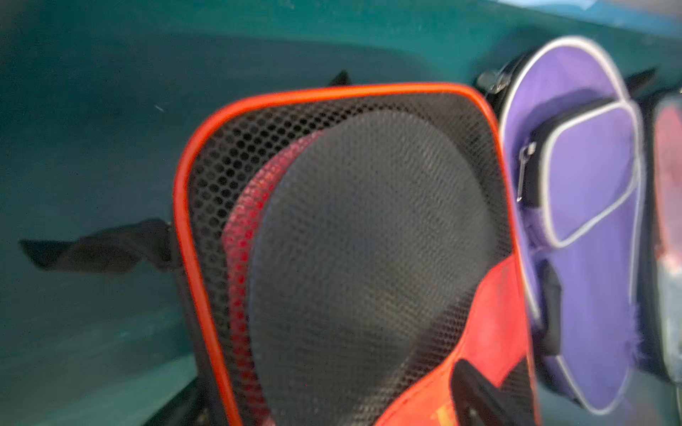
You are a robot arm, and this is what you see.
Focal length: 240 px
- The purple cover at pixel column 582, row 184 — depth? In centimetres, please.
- I'd estimate 18 cm.
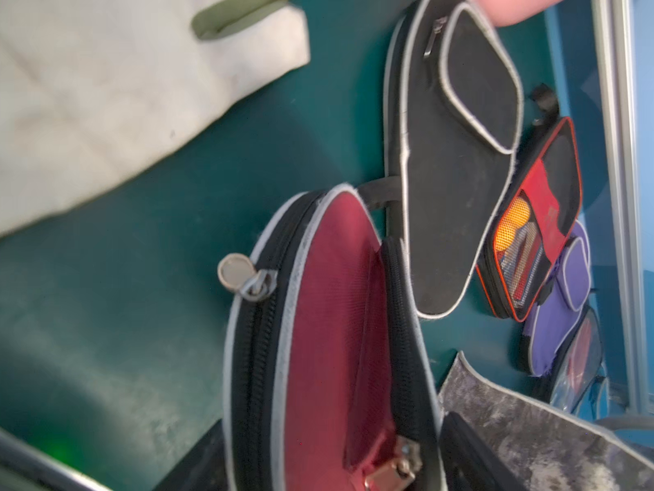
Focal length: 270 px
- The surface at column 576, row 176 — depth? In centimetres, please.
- I'd estimate 42 cm.
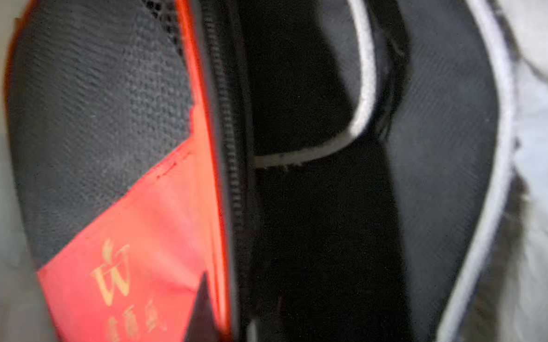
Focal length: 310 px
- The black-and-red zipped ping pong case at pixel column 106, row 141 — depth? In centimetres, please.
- I'd estimate 11 cm.
